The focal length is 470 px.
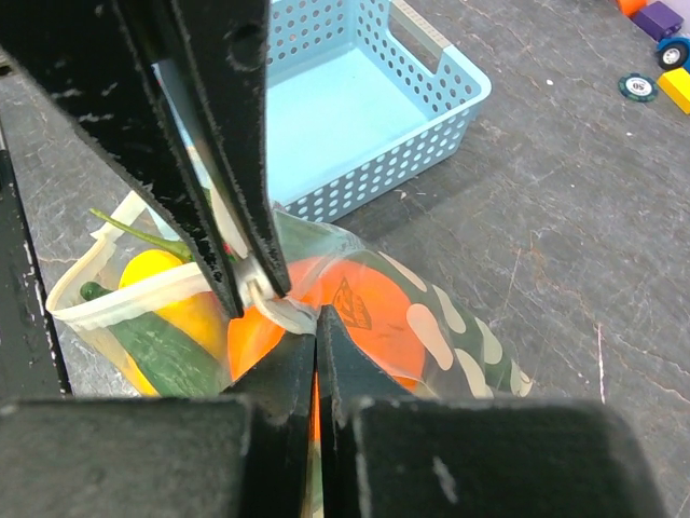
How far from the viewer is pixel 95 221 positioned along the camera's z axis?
427 millimetres

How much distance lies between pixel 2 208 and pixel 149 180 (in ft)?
1.444

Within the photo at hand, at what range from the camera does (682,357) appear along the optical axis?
38.9 cm

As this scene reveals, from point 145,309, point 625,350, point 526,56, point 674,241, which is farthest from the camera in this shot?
point 526,56

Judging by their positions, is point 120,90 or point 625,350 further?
point 625,350

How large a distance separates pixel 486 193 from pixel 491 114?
10.0 centimetres

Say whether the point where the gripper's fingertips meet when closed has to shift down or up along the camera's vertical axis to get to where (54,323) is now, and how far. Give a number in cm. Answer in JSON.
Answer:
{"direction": "down", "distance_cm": 3.7}

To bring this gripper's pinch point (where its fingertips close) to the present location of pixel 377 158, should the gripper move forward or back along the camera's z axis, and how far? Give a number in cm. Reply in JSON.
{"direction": "forward", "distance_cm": 23.3}

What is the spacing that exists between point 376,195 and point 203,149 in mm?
346

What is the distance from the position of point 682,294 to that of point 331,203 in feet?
1.029

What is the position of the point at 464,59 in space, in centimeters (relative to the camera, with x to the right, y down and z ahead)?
(10.4, -17.4, 41.3)

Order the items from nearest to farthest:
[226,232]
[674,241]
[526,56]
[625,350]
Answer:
1. [226,232]
2. [625,350]
3. [674,241]
4. [526,56]

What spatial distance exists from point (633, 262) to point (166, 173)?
0.442 m

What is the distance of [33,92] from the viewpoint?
0.495m

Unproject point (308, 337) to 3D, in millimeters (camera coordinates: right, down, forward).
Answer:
(-9, 19, 114)

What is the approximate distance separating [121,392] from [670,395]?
17.05 inches

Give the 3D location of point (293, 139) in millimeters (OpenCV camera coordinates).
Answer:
(-53, -121, 472)

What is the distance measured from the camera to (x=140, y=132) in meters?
0.088

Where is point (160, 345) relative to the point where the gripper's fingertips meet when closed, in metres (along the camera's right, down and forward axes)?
(-0.066, 0.018, 0.035)

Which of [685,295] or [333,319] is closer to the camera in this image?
[333,319]

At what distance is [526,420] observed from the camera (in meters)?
0.034

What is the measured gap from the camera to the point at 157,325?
0.180 metres

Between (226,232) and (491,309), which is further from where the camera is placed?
(491,309)

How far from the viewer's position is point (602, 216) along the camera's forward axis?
1.464ft

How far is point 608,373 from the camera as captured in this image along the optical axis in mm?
381

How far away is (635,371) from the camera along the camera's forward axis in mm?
383

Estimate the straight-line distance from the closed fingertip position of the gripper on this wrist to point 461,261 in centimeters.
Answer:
29.4
